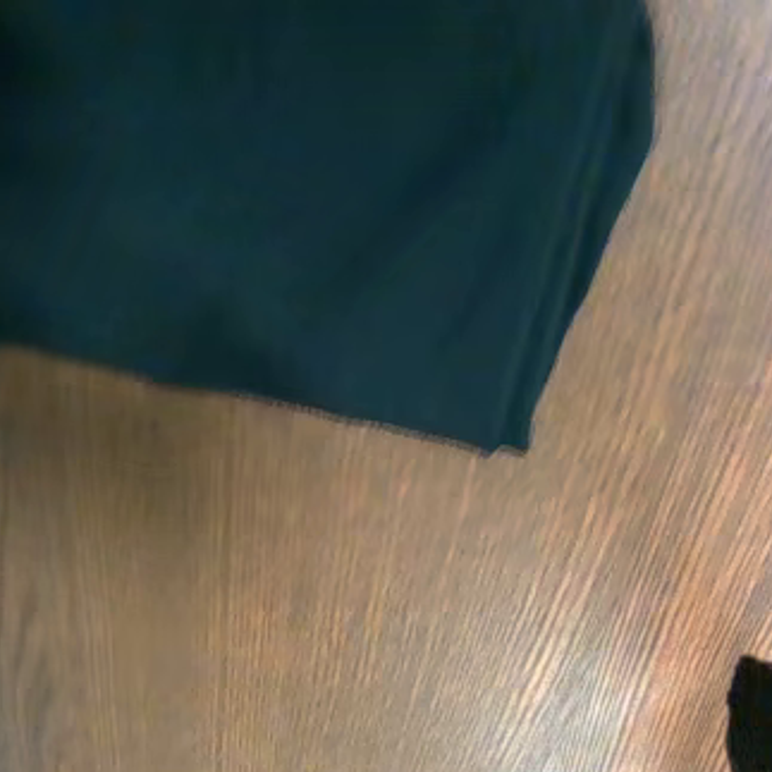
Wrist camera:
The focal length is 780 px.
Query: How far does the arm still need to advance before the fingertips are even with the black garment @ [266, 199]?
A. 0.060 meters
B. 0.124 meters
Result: B
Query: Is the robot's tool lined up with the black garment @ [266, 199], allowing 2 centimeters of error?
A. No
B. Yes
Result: A
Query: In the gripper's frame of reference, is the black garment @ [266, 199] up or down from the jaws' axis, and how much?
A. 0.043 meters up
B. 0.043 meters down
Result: A
